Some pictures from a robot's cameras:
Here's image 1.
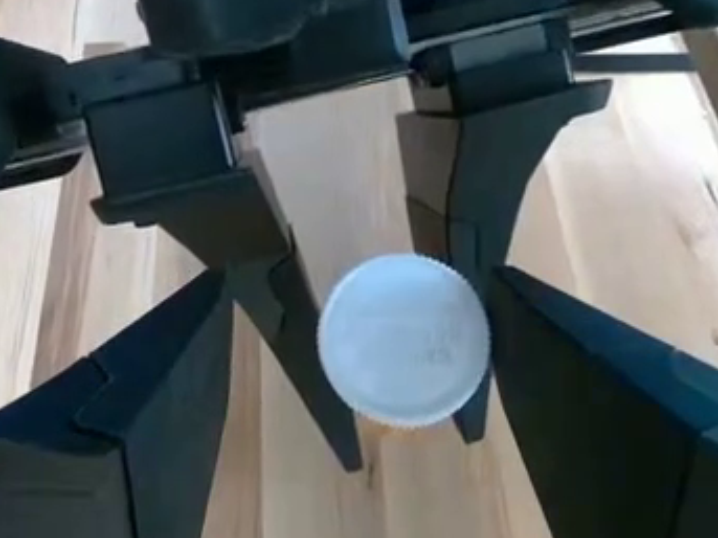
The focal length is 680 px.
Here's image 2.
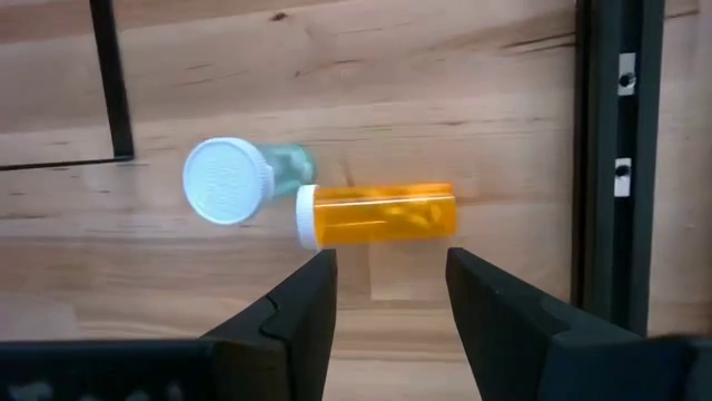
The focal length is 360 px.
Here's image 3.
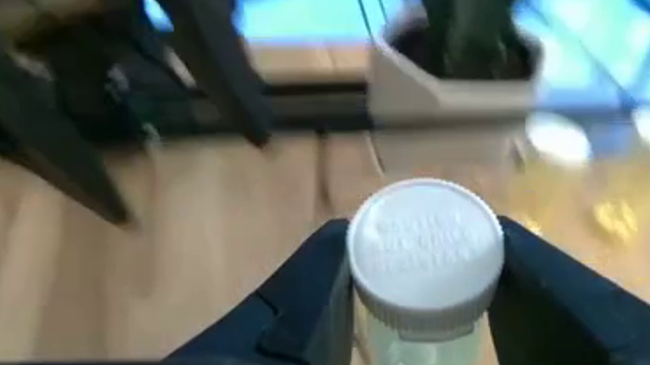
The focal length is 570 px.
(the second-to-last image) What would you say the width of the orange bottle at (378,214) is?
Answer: I'd say 24 mm.
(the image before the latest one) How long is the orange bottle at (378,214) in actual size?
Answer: Maybe 57 mm.
